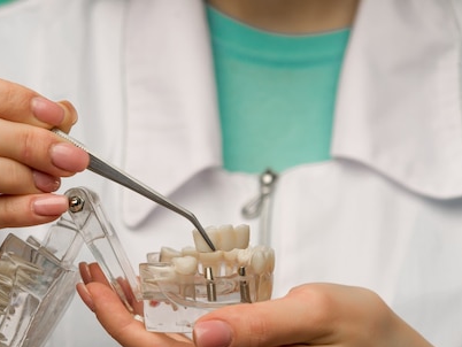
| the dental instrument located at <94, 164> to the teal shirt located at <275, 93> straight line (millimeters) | 190 |
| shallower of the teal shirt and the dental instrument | dental instrument |
